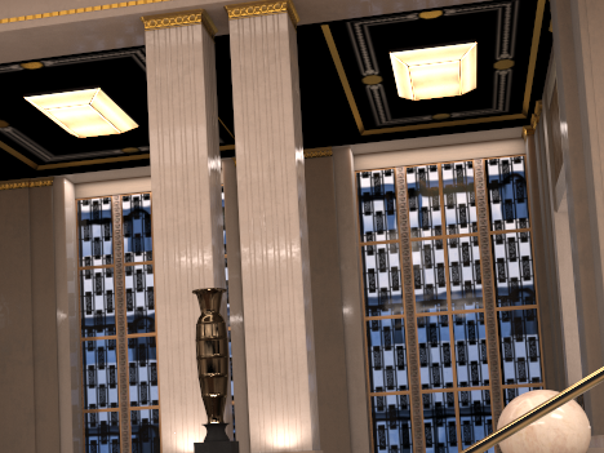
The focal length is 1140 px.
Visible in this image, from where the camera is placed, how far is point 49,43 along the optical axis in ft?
47.2

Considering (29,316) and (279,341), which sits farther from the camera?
(29,316)

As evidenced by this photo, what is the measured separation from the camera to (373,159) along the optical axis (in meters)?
20.6

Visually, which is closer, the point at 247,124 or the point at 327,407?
the point at 247,124

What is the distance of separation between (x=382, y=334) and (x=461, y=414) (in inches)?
76.0

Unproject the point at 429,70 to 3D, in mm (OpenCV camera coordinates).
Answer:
(1766, -2170, 16356)

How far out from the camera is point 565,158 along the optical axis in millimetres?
13197

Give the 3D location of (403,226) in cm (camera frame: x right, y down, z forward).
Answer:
(178, 2, 2034)

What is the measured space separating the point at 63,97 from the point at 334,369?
6536 mm

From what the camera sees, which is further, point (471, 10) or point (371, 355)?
point (371, 355)

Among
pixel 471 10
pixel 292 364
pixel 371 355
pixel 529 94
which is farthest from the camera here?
pixel 371 355

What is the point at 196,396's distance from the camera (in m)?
12.9

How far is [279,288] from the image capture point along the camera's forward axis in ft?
42.5

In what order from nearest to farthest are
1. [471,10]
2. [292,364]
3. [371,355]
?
[292,364]
[471,10]
[371,355]

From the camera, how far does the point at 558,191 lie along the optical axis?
17.0 metres

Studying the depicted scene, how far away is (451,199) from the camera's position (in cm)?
2033

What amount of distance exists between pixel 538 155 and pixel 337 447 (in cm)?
585

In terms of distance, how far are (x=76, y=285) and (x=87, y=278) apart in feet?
0.80

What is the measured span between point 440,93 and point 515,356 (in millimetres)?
5019

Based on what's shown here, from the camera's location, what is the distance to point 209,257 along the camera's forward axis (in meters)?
13.2

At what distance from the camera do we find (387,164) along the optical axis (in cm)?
2057

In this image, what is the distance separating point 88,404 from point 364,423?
5189mm

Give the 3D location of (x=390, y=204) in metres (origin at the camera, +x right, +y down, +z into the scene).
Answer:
(1.56, -0.37, 20.47)
